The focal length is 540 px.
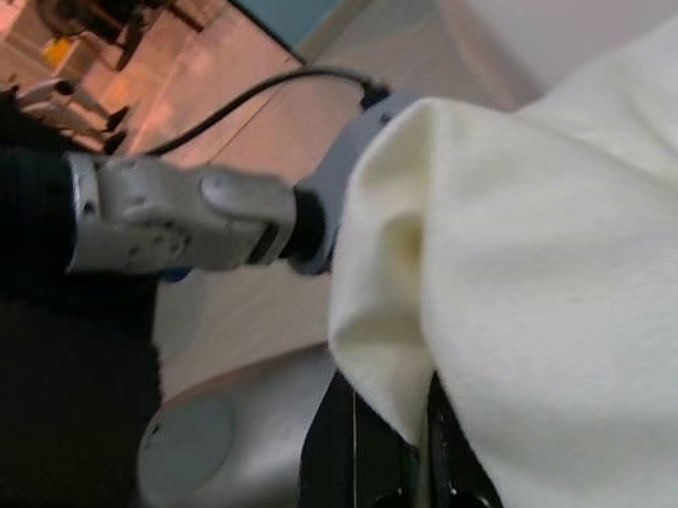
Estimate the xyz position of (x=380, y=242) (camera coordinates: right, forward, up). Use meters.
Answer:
(0.006, 0.074, 0.002)

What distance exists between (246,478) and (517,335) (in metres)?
0.27

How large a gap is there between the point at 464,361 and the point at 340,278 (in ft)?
0.07

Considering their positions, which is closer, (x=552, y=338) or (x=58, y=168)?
(x=552, y=338)

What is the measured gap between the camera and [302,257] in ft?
1.03

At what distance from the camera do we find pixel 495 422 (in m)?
0.06

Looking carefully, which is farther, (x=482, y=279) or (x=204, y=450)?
(x=204, y=450)

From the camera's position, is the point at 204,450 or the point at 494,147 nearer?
the point at 494,147

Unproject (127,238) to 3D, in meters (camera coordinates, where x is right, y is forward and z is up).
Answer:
(-0.100, 0.257, 0.007)

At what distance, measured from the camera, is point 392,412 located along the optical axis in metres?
0.07

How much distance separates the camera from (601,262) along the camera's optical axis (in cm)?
6.0

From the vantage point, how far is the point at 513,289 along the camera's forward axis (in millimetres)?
64

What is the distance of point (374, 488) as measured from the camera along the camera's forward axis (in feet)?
0.21

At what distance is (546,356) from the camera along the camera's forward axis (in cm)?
6.0

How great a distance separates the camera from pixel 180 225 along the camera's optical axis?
0.872 feet

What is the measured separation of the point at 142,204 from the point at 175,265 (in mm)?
40

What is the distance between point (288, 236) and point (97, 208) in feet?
0.32

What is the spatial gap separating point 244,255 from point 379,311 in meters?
0.23

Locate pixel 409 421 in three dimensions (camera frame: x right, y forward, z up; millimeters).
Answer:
(9, 71, -22)

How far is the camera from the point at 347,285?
2.92 inches
